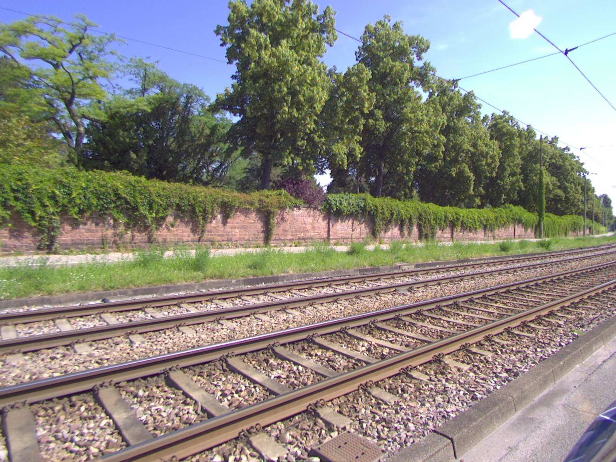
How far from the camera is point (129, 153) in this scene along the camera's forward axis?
22228 millimetres

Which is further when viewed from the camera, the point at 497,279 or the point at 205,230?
the point at 205,230

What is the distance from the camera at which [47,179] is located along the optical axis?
11.9 m

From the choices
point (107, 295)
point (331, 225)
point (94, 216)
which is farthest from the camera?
point (331, 225)

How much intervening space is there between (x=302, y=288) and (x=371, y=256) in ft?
16.2

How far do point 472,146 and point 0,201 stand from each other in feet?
116

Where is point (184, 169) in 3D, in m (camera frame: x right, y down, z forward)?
(-8.15, -3.88, 25.13)

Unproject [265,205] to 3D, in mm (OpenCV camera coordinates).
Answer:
(-1978, -1146, 17815)

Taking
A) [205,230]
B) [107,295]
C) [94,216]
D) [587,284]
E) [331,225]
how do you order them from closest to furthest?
[107,295]
[587,284]
[94,216]
[205,230]
[331,225]

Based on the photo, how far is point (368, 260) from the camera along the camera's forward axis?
1239 centimetres

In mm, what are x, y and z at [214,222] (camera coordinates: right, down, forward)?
(-3998, -361, 16325)

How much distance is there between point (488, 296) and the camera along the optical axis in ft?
27.7

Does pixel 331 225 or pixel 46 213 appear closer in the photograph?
pixel 46 213

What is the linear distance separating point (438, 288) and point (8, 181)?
40.7 feet

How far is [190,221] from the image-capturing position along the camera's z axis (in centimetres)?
1544

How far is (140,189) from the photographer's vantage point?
13892 mm

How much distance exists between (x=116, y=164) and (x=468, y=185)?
28569mm

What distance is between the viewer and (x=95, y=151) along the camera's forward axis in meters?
23.6

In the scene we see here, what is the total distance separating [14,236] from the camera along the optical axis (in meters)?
11.6

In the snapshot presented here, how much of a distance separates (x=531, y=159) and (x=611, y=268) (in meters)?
45.1

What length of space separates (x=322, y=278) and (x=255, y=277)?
164cm

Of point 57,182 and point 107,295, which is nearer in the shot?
point 107,295

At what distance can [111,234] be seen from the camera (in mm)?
13498
